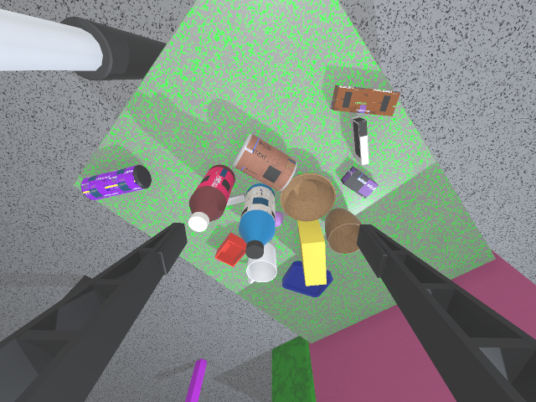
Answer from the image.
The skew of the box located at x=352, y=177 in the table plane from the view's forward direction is 59°.
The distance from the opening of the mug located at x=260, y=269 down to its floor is 6.9 centimeters.
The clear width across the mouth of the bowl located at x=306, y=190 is 11.4 centimeters.
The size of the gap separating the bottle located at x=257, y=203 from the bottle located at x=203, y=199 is 3.5 centimeters.
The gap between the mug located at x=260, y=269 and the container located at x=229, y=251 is 1.2 centimeters.
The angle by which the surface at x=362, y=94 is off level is 0°.
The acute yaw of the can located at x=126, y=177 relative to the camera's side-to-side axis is 14°.
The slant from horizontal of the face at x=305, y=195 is 0°.
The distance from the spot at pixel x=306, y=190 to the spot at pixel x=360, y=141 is 15.7 centimeters.
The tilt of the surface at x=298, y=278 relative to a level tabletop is 0°.
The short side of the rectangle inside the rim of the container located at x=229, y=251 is 5.1 centimeters.
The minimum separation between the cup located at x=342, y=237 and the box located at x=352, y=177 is 4.3 centimeters.
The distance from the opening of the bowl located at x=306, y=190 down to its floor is 3.5 centimeters.
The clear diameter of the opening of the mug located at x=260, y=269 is 7.3 centimeters.
